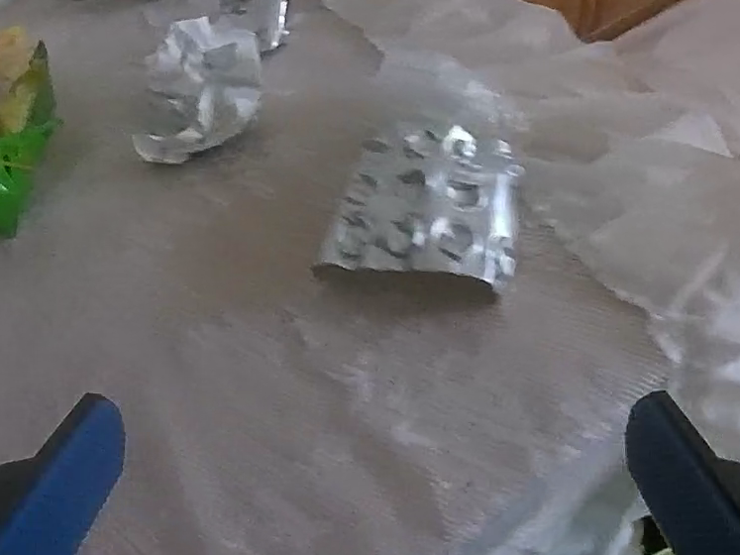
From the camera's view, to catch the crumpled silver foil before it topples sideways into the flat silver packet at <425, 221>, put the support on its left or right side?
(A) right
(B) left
A
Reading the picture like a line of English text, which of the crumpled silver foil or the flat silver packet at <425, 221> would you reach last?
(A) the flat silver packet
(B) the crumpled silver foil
A
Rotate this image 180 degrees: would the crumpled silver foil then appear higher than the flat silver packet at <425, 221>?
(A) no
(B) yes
A
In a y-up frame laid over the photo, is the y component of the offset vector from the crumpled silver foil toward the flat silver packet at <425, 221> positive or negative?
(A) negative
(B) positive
A
